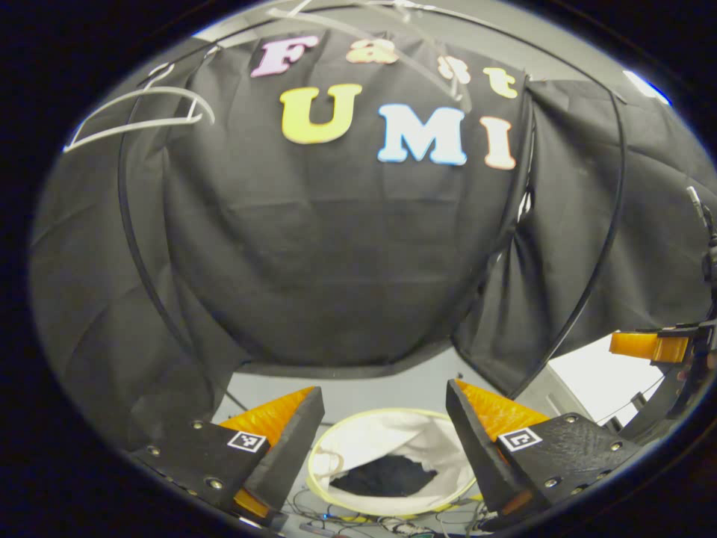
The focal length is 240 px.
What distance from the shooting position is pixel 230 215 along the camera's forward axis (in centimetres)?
85.7

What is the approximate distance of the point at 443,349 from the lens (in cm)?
125.1

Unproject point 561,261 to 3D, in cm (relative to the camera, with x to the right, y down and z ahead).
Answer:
(95.1, -4.5, 82.6)

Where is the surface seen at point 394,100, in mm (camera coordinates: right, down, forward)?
(124, -780, 732)

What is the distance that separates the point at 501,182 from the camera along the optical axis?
93.1 cm

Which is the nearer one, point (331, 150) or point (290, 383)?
point (331, 150)

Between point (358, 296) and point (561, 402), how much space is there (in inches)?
38.68

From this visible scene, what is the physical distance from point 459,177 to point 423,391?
3.724 feet

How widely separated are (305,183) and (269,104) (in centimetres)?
43.6

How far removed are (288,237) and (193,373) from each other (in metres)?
0.84

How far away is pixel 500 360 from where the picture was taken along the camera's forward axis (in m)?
1.05

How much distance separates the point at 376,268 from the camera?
3.344 feet

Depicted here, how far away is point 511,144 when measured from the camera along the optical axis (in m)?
0.85

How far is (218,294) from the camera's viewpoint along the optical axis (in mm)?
995

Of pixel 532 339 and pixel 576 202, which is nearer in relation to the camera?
pixel 576 202

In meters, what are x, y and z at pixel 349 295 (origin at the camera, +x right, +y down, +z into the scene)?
(-0.043, 0.134, 1.053)

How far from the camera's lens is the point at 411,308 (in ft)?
3.68

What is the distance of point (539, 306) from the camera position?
3.043ft

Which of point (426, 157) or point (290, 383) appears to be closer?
point (426, 157)

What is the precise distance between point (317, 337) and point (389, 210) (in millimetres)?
758

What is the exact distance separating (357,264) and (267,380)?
0.86m
